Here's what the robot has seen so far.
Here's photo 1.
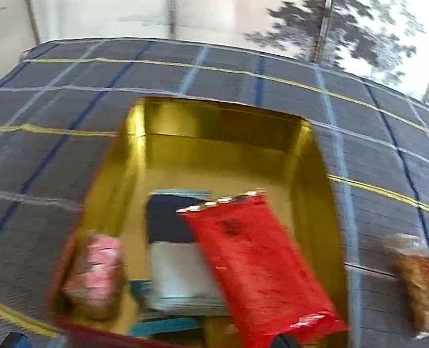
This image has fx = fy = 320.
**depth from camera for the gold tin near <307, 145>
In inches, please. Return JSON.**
{"estimate_in": 12.1}

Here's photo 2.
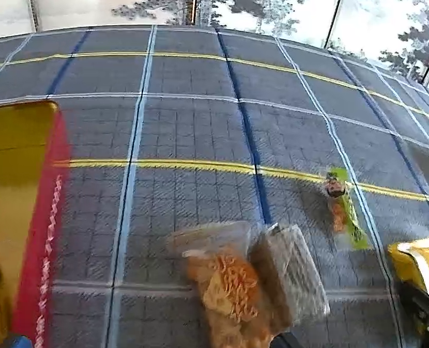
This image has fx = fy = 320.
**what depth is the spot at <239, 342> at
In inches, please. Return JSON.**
{"estimate_in": 5.8}

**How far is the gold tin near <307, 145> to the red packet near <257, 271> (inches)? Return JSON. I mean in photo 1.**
{"estimate_in": 7.0}

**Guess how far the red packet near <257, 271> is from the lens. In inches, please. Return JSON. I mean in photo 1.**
{"estimate_in": 6.6}

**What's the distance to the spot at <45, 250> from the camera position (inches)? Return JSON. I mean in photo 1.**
{"estimate_in": 8.7}

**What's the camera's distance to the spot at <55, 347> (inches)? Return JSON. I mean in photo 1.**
{"estimate_in": 6.5}

